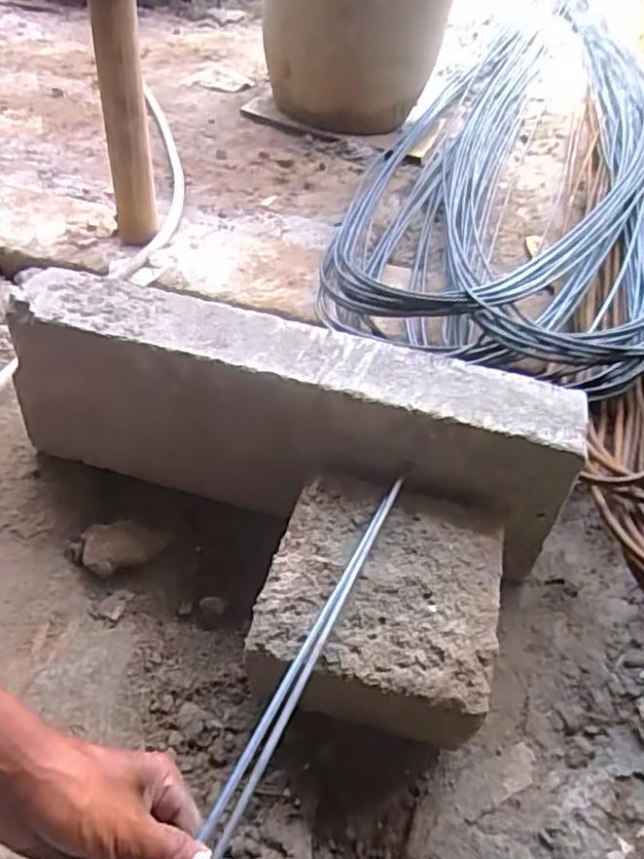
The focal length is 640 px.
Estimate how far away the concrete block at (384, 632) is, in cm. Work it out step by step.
Opposite edges: (263, 583), (499, 644)
Actual size ~ 22.6 cm
Size in the image = sqrt((499 - 263)**2 + (644 - 583)**2) = 244 px
Distance = focal length * actual size / size in the image = 640 * 22.6 / 244 = 59.3 cm
